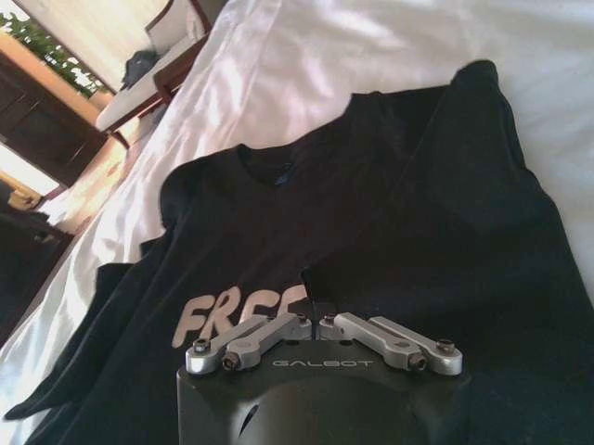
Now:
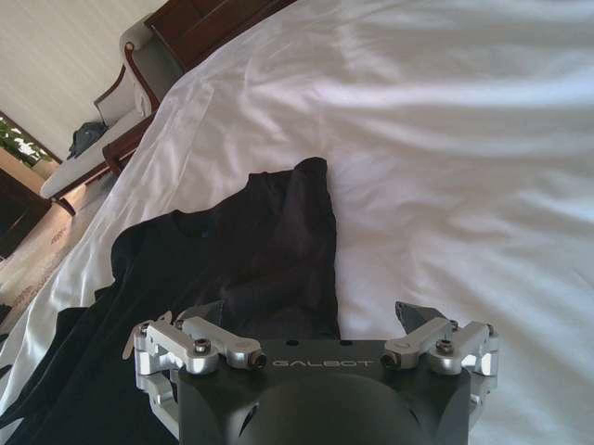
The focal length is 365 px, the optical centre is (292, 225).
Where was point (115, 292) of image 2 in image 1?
[165, 249]
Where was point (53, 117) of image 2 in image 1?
[106, 45]
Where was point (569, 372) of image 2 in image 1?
out of view
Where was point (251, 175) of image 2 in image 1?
[354, 97]
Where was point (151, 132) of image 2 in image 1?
[206, 52]
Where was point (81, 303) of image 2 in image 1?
[125, 257]
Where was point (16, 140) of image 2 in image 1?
[73, 70]
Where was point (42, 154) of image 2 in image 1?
[98, 85]
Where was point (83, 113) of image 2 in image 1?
[135, 41]
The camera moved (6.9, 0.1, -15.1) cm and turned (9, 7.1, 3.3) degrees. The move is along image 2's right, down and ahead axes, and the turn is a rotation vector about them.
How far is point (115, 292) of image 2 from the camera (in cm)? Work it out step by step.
Match in image 1: (165, 249)
Lens distortion: small
With the camera's turn undone = (165, 249) rotated by (-9, -7.1, -3.3) degrees = (111, 320)
Parallax in y = 320 - 292 = 28 px
Pixels from centre = 320 - 225 = 95 px
Depth = (focal length * move down - pixels from centre * move ahead) / parallax = (365 * 0.1 - 95 * (-15.1)) / 28 = (36.5 - (-1434.5)) / 28 = 1471 / 28 = 52.5 cm
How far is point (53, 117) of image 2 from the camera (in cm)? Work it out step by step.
Match in image 1: (106, 45)
Lens distortion: small
With the camera's turn undone = (106, 45) rotated by (-9, -7.1, -3.3) degrees = (50, 113)
Parallax in y = 113 - 117 = -4 px, too small to triangulate
Estimated depth ≈ 372.4 cm
